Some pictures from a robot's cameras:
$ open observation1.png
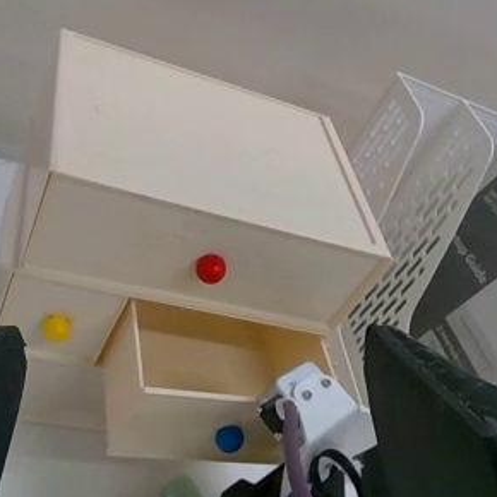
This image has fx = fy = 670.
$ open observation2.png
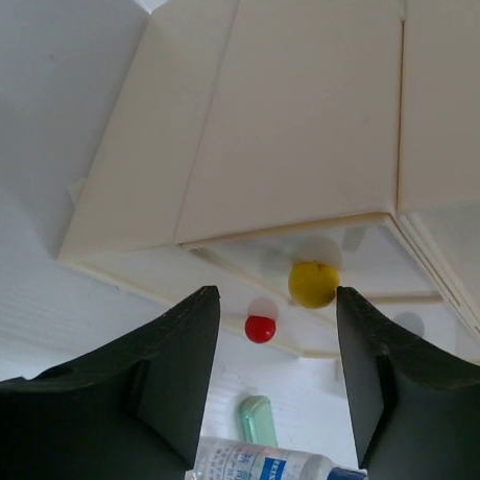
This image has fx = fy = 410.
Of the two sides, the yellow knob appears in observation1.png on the left.
